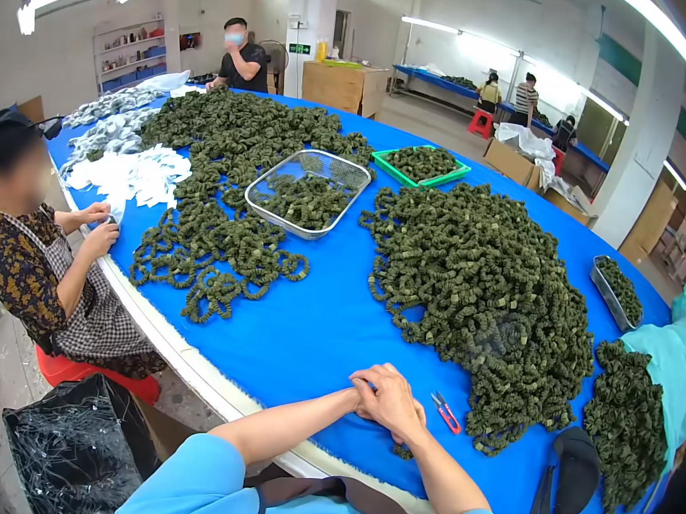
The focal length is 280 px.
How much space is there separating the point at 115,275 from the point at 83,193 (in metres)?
0.570

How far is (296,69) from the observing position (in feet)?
10.212

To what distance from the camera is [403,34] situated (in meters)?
6.777

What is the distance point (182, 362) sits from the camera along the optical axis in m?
0.438

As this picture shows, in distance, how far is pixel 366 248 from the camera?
2.381 ft

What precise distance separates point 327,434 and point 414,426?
5.87 inches

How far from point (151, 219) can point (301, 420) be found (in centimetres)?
74.0

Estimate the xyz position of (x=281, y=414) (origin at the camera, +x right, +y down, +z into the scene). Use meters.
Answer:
(-0.088, 0.242, 0.368)

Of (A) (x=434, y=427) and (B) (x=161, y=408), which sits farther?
(B) (x=161, y=408)

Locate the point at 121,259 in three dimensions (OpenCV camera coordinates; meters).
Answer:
(-0.593, 0.011, 0.576)

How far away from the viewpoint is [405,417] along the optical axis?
0.359 m

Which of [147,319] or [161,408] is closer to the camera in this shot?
[147,319]

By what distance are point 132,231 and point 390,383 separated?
80.9 cm

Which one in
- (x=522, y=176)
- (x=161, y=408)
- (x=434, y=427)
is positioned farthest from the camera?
(x=522, y=176)

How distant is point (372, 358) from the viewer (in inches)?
20.52

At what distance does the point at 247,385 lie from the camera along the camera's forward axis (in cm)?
43.8

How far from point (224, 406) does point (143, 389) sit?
81.5 cm

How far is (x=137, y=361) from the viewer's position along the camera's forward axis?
75.8 cm

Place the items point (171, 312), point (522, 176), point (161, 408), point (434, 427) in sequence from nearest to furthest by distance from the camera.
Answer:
point (434, 427)
point (171, 312)
point (161, 408)
point (522, 176)

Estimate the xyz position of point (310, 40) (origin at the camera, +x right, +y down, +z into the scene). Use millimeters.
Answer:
(-352, -2864, 2842)

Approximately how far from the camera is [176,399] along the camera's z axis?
3.287 feet

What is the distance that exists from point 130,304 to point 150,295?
58 millimetres

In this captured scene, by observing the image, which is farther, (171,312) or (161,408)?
(161,408)
